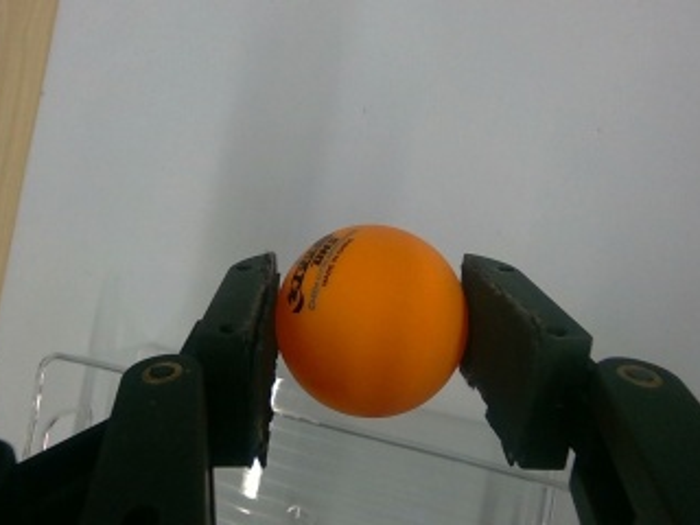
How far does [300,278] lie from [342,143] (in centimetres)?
21.6

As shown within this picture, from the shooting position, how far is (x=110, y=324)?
1.037 feet

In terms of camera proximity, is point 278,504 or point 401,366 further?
point 278,504

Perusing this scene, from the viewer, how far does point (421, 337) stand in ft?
0.254

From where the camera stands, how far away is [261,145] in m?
0.297

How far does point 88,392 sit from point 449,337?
0.316 meters

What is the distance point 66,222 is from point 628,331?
1.178 feet

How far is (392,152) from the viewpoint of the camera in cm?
27.8

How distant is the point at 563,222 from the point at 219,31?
0.243 m

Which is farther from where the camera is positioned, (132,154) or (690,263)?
(132,154)

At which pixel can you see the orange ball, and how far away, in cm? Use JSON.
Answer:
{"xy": [368, 322], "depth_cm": 7.6}

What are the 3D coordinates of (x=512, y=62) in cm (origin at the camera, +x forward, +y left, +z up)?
(26.6, -9.0, 11.1)

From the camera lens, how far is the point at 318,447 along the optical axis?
0.277 meters

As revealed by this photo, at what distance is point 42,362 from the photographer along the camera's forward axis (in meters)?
0.323

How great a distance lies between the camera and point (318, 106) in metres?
0.290

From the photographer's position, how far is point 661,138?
0.814 feet

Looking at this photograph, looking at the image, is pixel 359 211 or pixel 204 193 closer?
pixel 359 211

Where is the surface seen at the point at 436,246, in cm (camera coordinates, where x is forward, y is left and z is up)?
(27.1, -4.8, 0.9)
